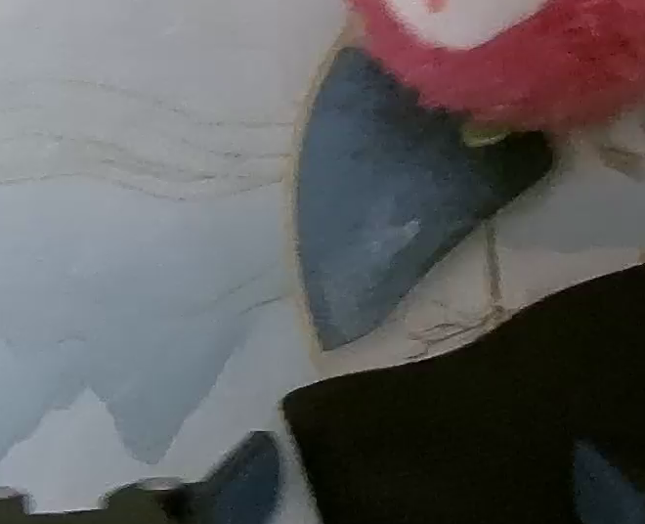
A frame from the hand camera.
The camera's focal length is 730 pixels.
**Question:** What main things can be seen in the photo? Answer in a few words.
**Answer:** fuzzy rounded thing, wedge shapes, dark shape, wavy lines

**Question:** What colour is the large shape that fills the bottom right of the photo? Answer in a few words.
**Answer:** black

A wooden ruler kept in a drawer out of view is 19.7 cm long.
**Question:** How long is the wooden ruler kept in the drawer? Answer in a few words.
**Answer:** 19.7 cm

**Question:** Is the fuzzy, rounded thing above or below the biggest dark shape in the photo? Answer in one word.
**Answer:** Above

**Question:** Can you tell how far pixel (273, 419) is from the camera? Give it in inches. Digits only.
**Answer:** 6.9

